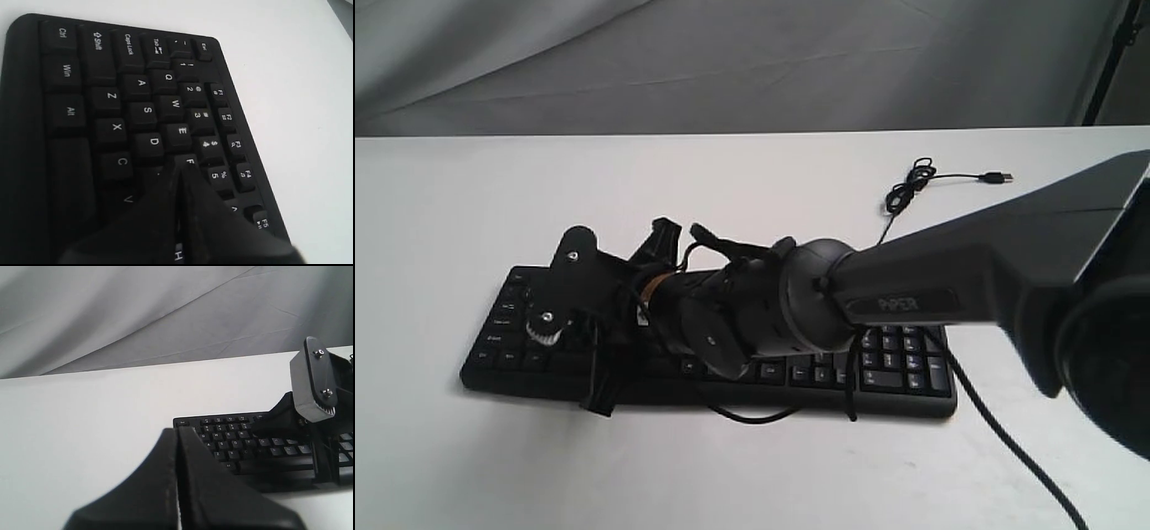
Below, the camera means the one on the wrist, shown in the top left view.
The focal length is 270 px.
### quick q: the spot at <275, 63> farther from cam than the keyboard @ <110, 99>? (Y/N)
Y

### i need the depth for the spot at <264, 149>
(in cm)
About 21.3 cm

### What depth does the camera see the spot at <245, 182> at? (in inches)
About 6.3 in

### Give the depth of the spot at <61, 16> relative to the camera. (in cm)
About 17.9 cm

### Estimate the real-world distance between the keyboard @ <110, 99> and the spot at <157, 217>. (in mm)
About 88 mm

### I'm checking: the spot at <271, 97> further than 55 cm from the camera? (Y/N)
N

